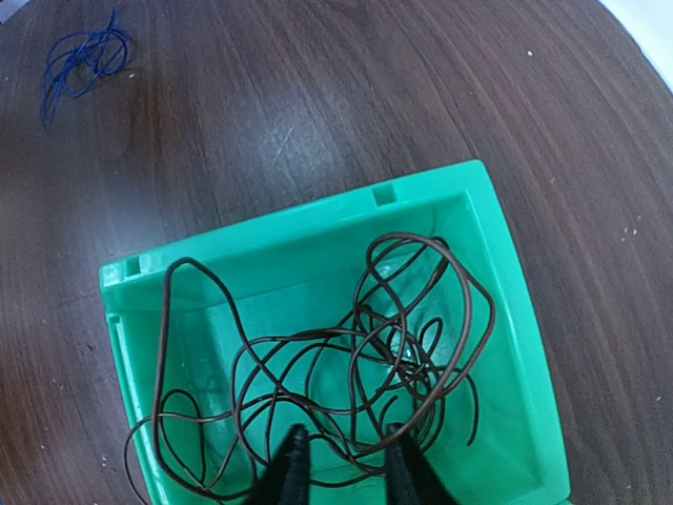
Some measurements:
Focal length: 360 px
Between the green bin at (x=317, y=220) and pixel (x=405, y=61), what's the distance? About 0.161 meters
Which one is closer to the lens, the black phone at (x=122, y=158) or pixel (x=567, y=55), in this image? This image doesn't seem to have a black phone in it.
